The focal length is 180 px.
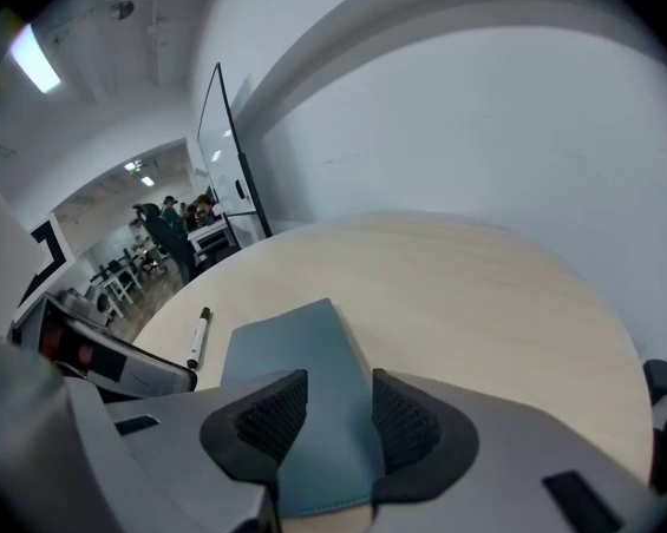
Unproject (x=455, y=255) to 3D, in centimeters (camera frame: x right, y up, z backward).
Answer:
(22.4, 2.4, -29.4)

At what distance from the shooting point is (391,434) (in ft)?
0.23

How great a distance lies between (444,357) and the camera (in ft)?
0.46

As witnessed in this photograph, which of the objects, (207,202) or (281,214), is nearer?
(281,214)

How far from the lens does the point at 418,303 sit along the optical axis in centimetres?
21.3

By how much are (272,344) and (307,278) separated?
15.7 cm

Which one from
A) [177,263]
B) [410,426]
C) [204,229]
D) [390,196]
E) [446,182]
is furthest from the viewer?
[204,229]

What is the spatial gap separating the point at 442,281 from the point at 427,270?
0.117 ft

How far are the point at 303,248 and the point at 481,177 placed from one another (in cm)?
56.9

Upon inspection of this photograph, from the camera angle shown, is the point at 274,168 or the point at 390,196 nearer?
the point at 390,196

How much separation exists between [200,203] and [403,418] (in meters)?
3.45

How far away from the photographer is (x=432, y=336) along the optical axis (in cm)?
16.5

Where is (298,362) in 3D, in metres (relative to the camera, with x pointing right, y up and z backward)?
(-0.037, -0.100, -0.168)

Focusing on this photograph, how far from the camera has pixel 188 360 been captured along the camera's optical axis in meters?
0.19

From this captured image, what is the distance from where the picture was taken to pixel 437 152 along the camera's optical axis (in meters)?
0.48

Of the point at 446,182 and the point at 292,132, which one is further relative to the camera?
the point at 292,132

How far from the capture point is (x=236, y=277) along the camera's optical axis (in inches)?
16.94

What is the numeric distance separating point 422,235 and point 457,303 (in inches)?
9.80

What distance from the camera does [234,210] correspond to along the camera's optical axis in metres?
1.32

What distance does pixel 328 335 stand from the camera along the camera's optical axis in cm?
19.4

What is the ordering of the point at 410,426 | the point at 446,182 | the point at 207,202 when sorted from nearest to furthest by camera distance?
the point at 410,426, the point at 446,182, the point at 207,202

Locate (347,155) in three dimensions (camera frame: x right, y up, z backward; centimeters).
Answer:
(6.2, 50.1, -73.9)

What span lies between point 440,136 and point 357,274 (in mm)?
535
